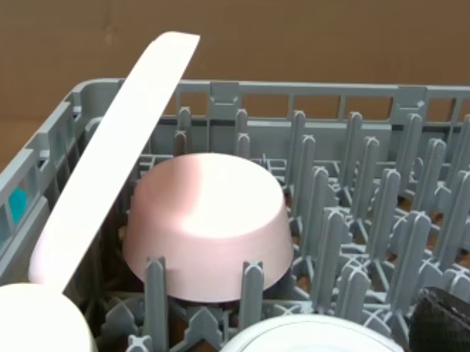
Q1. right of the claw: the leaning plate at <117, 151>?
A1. nope

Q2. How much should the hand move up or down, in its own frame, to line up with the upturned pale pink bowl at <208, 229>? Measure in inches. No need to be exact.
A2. The up/down offset of the upturned pale pink bowl at <208, 229> from the tool axis, in the gripper's own frame, is 3 in down.

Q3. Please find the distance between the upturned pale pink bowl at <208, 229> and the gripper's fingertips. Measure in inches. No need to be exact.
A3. The upturned pale pink bowl at <208, 229> sits 7 in from the gripper's fingertips.

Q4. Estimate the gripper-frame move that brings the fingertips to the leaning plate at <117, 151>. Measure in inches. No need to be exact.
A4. Measured from the fingertips in the gripper's frame, the leaning plate at <117, 151> lies 1 in left, 1 in down and 5 in forward.

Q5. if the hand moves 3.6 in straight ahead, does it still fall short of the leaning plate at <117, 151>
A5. yep

